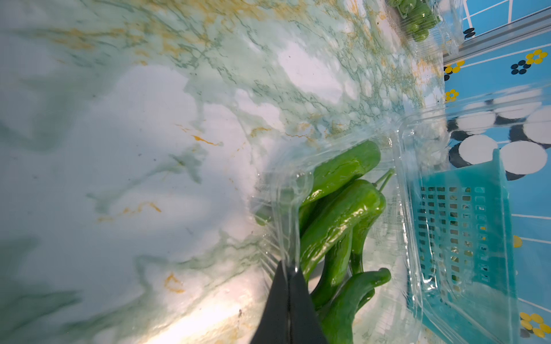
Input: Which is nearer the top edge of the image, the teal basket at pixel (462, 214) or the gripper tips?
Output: The teal basket at pixel (462, 214).
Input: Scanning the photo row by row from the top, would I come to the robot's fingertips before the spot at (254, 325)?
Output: Yes.
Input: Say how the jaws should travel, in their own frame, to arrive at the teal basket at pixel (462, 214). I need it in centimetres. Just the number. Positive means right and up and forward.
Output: (+22.7, -8.1, +12.9)
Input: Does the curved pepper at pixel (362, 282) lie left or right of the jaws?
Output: right
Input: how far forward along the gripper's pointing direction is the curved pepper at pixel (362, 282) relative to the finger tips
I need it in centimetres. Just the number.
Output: 2.4
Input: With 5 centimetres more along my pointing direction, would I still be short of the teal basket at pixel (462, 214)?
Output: Yes.
